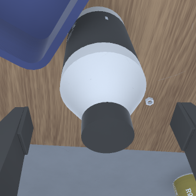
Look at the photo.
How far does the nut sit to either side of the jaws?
8.3 cm right to line up with the nut.
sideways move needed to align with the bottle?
Roughly 0.1 cm right.
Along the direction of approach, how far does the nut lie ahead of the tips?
Around 12.6 cm forward.
